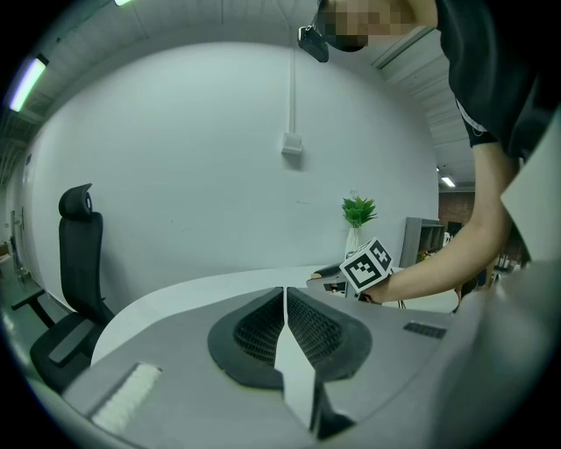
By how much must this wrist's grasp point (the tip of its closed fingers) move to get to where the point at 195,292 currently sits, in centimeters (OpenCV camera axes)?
(-29.8, 18.1, 26.5)

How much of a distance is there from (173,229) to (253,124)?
602 millimetres

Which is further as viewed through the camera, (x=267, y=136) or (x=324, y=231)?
(x=324, y=231)

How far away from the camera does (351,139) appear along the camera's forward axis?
2.100ft

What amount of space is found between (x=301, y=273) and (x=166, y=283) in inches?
26.53

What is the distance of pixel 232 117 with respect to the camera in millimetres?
497

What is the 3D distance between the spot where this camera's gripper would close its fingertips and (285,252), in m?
0.522

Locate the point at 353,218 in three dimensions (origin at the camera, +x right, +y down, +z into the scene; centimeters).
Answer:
(30.9, -2.1, 52.4)

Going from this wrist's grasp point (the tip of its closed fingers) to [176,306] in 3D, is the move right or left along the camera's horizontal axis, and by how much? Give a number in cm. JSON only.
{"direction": "left", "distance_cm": 31.6}

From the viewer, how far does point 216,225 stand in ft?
1.778

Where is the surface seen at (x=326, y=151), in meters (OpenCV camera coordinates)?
(0.234, -0.375, 0.614)

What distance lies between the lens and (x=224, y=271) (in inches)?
22.38

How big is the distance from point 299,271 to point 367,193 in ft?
1.981

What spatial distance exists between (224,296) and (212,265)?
223 mm

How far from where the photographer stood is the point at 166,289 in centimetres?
34.8

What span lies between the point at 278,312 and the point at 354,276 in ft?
0.638

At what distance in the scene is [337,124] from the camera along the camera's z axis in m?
0.610

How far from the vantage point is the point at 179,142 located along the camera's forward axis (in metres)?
0.458

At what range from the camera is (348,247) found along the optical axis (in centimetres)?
57.0

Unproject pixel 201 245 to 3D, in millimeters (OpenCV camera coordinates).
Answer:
(-357, 95, 534)

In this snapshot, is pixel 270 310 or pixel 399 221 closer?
pixel 270 310

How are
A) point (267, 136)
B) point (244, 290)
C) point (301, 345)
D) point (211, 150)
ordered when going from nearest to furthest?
point (301, 345)
point (244, 290)
point (211, 150)
point (267, 136)

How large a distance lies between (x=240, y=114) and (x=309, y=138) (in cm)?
35.6

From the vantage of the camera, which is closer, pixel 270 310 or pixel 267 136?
pixel 270 310

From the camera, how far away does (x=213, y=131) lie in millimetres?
488

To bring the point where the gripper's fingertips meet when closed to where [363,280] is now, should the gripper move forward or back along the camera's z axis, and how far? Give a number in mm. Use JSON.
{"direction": "forward", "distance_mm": 102}

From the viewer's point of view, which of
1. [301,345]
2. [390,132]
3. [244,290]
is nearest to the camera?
[301,345]
